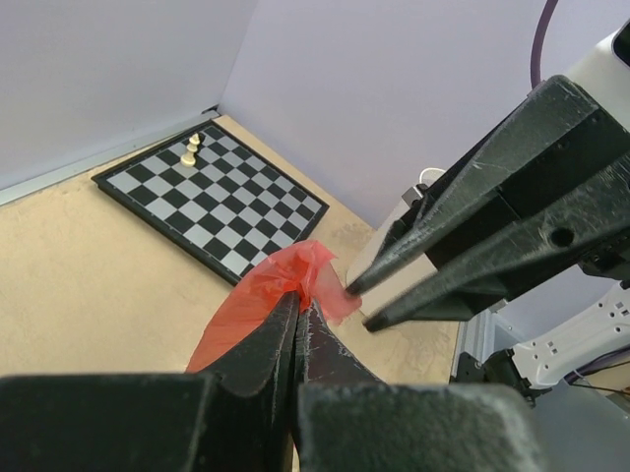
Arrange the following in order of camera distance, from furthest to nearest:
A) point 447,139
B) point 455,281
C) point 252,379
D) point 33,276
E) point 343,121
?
point 343,121 → point 447,139 → point 33,276 → point 455,281 → point 252,379

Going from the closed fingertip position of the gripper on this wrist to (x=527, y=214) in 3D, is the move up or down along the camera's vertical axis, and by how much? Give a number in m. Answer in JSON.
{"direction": "up", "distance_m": 0.034}

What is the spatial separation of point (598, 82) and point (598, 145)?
0.037m

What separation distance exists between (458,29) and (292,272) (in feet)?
2.330

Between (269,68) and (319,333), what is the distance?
2.779 feet

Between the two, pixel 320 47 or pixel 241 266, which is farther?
pixel 320 47

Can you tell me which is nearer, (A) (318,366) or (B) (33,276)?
(A) (318,366)

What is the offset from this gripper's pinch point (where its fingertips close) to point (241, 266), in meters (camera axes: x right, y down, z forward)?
(-0.118, 0.020, 0.460)

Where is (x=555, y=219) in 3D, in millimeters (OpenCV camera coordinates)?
(92, -8, 149)

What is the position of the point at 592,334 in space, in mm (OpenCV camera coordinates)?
(356, 126, 498)

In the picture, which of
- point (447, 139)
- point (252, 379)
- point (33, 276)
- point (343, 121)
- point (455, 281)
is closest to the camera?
point (252, 379)

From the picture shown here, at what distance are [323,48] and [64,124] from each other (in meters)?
0.491

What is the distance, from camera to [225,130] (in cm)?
82.2

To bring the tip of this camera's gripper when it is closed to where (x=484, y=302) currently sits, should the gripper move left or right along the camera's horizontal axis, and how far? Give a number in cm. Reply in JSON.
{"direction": "right", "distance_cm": 8.9}

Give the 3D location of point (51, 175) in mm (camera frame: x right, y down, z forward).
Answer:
(-404, -95, 569)

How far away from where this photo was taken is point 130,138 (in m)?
0.707

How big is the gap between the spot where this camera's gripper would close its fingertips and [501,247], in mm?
82

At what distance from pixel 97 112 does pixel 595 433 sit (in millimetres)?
1135

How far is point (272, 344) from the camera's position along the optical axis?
0.306ft

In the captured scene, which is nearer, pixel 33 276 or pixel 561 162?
pixel 561 162

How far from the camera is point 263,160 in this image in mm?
819

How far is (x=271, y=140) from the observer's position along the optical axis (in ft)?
3.028

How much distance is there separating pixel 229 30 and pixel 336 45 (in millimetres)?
216

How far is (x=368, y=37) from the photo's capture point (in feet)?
2.405

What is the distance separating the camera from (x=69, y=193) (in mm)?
563

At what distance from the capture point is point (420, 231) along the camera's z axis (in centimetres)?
15.2

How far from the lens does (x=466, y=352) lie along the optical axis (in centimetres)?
76.1
